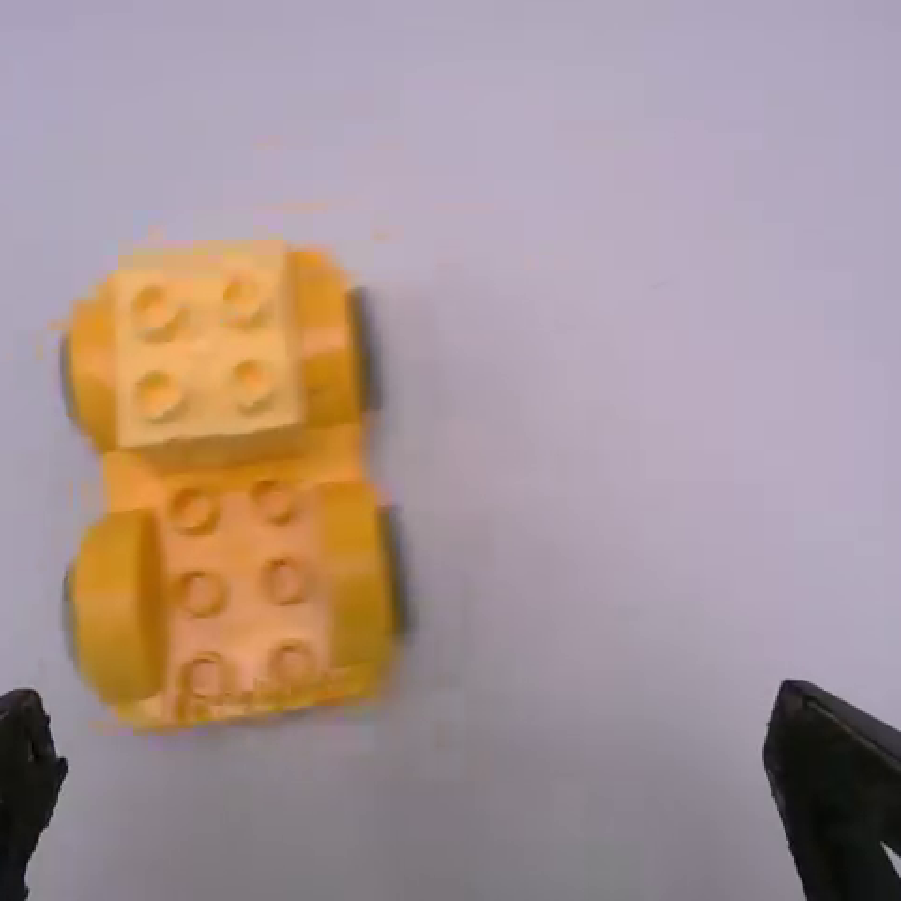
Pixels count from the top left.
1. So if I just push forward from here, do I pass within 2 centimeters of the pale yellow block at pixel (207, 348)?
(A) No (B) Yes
(A) No
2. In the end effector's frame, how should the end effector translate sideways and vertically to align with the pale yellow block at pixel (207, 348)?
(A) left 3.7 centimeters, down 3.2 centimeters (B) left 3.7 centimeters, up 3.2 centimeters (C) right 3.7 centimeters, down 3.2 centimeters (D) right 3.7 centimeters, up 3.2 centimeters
(B) left 3.7 centimeters, up 3.2 centimeters
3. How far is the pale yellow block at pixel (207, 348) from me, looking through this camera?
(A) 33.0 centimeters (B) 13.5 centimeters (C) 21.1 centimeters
(B) 13.5 centimeters
